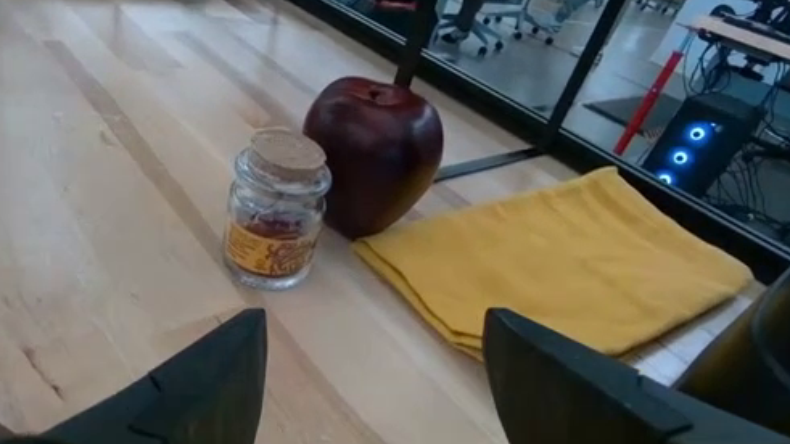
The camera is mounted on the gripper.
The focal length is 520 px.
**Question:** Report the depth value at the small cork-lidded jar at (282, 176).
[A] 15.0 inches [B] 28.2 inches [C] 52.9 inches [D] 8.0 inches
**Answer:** D

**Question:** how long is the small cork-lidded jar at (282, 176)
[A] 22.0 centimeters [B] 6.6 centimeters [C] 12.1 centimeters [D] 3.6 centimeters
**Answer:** B

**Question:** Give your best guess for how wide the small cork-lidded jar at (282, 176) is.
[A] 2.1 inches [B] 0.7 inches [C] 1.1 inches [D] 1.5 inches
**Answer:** D

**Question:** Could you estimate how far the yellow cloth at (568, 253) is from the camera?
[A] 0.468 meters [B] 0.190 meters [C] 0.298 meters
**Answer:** C

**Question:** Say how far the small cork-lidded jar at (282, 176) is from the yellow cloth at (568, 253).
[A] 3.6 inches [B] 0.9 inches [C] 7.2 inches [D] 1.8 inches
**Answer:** C

